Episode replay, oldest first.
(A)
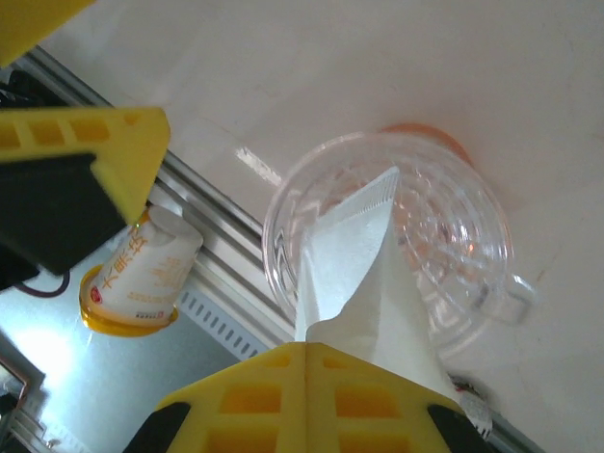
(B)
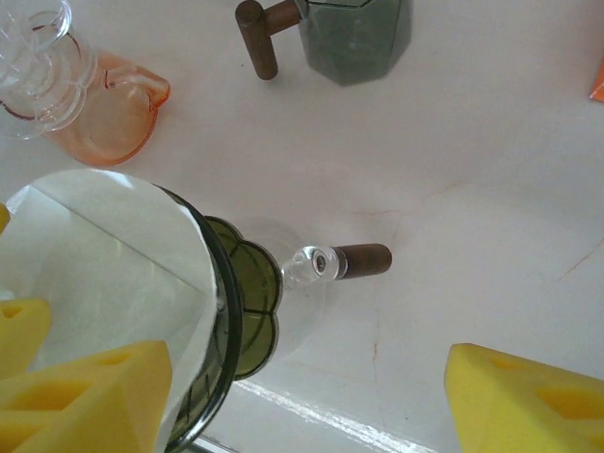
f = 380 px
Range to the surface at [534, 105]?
293 millimeters
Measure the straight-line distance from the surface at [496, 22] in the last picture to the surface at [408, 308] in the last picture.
243 millimeters
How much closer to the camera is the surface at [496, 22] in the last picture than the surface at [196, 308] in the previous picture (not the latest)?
118 millimeters
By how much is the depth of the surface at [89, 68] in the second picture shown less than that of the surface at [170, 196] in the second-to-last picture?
121 millimeters
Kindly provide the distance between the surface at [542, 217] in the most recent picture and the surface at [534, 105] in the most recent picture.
88 millimeters
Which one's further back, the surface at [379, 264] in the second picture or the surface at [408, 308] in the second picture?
the surface at [408, 308] in the second picture
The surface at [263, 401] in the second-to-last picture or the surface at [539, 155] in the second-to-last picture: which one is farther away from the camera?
the surface at [539, 155] in the second-to-last picture
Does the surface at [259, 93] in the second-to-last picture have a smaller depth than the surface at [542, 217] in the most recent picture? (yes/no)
no
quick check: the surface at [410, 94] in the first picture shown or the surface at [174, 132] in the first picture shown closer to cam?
the surface at [410, 94] in the first picture shown
